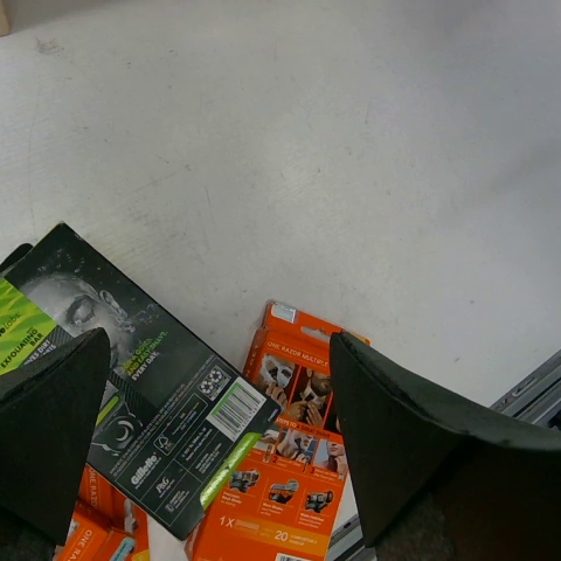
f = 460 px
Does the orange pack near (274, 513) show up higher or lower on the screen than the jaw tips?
The orange pack near (274, 513) is lower in the frame.
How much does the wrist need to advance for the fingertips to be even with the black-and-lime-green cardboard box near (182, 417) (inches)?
Approx. 1.2 in.
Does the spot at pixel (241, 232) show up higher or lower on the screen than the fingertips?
In the shot, the spot at pixel (241, 232) appears higher than the fingertips.
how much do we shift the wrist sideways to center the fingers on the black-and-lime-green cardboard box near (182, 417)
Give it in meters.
Roughly 0.027 m to the left for the black-and-lime-green cardboard box near (182, 417).
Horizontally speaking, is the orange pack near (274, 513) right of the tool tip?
yes
